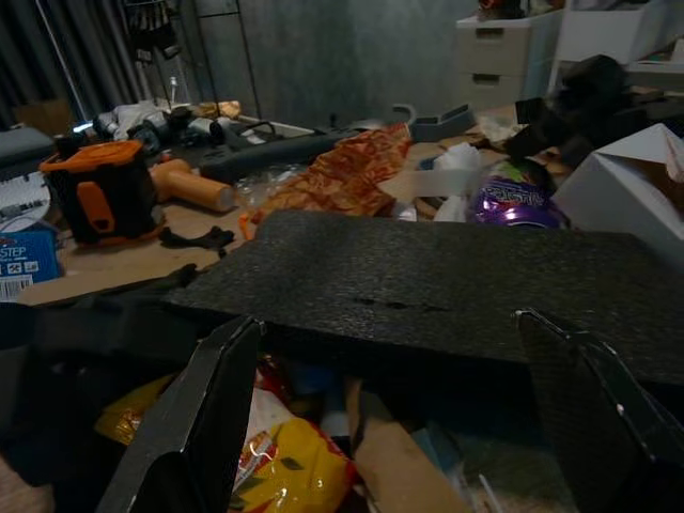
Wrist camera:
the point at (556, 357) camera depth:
89 millimeters
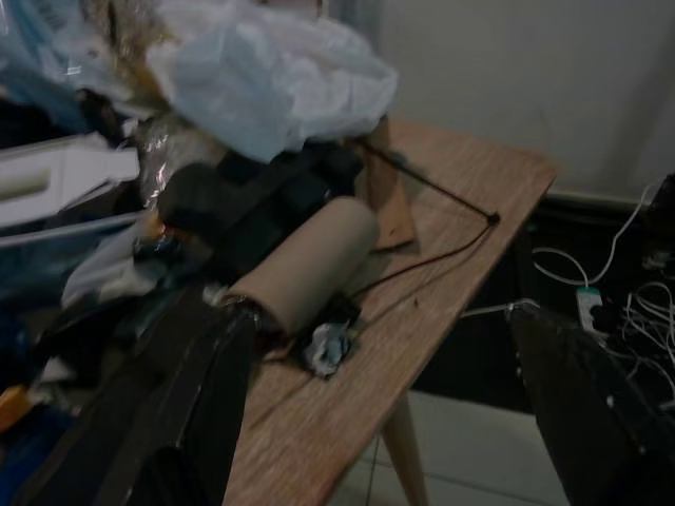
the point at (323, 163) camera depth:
265 millimeters
